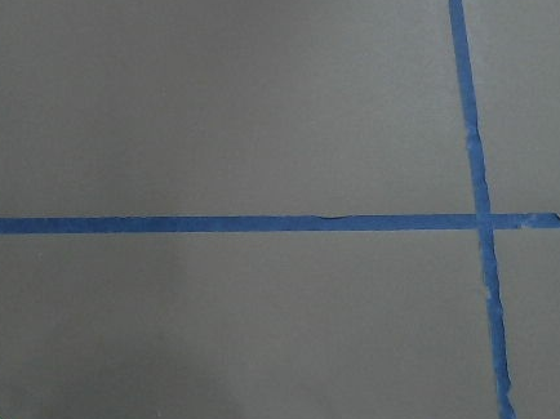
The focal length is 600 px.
- Could you estimate how far point (9, 147) is from the camera, in m?
= 0.376
- What's the z-distance of point (225, 315) from the camera, in m?
= 0.359
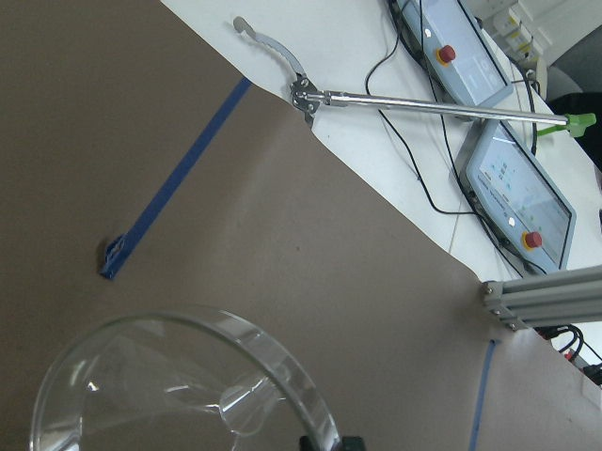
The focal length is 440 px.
- Could you estimate how far point (41, 37) is from the camera, in m?
= 0.312
- What's the z-distance of point (508, 339) from the camera, in m?
= 0.536
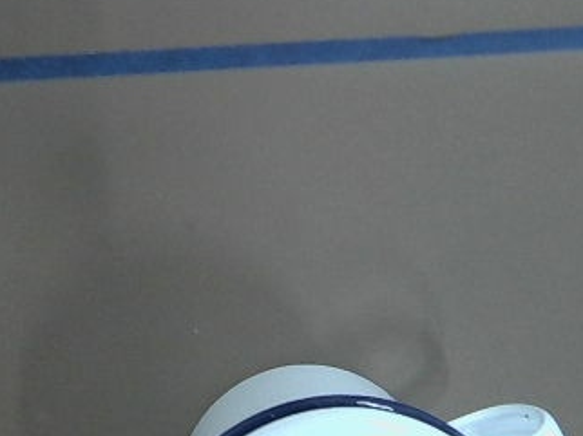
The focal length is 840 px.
- Could you estimate how far point (93, 64) is from the camera, in m?
= 0.327
- What's the z-distance of point (582, 252) from the camera, in m?
= 0.345
